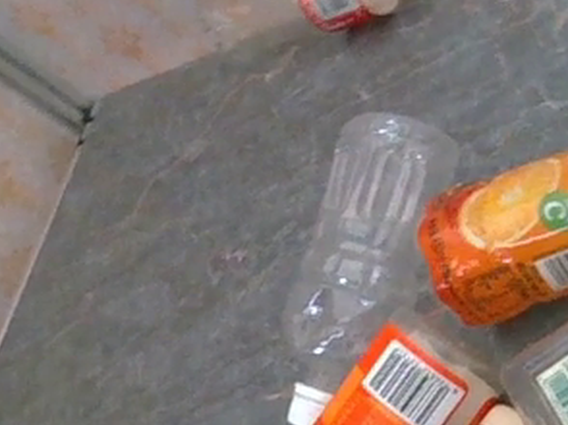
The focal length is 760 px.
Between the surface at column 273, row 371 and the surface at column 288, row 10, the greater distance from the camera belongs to the surface at column 288, row 10.
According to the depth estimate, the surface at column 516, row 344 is 35 centimeters from the camera.
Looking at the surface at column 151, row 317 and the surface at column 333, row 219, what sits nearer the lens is the surface at column 333, row 219.
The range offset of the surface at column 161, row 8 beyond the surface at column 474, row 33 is 21 centimeters.
